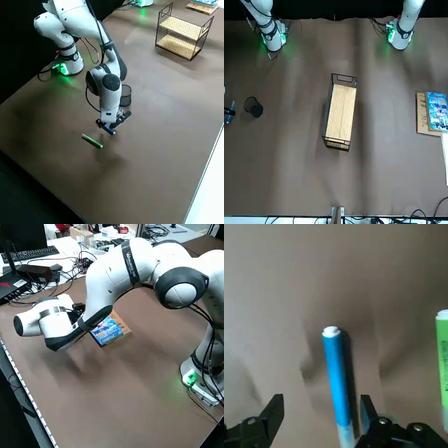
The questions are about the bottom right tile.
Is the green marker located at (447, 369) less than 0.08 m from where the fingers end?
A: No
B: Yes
A: No
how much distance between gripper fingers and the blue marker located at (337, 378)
0.02 m
